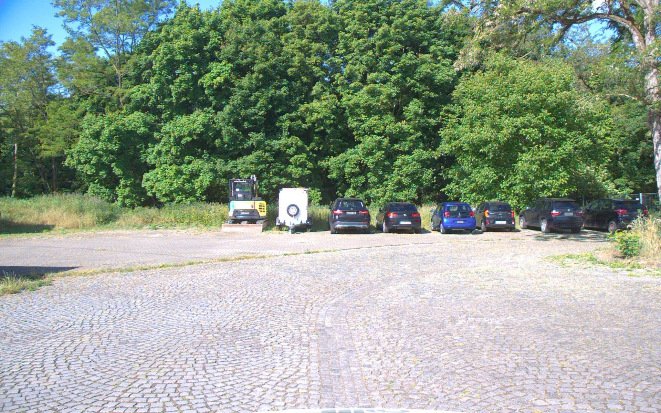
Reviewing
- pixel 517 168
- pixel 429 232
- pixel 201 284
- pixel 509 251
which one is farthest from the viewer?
pixel 517 168

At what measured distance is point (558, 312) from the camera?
724 cm

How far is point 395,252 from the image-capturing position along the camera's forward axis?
16.7m

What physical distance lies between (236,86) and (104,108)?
43.8 ft

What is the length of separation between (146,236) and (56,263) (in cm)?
986

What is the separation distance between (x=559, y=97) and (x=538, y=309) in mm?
27909

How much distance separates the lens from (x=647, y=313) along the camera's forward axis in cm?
695

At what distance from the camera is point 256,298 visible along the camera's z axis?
350 inches

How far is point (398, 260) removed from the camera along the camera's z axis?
14.6 m

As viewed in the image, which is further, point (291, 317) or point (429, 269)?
point (429, 269)

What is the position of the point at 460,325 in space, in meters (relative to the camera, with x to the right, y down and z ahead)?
(1.53, 1.44, 6.83)

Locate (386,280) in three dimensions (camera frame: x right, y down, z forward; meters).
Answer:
(1.01, 1.46, 11.07)

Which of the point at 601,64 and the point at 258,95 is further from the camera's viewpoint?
the point at 258,95

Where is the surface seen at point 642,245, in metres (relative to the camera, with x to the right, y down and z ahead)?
(7.55, 0.99, 13.71)

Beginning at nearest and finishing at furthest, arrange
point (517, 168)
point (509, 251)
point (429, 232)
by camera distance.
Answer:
point (509, 251)
point (429, 232)
point (517, 168)

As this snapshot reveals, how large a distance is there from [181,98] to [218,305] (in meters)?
32.3

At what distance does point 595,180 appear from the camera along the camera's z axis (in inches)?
1736

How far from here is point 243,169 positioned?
36.5 meters

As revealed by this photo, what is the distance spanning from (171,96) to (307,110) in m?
12.9

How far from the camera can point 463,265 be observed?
45.4 ft

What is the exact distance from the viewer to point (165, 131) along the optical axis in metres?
37.6

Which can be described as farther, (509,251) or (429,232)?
(429,232)

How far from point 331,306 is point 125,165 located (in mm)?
33014
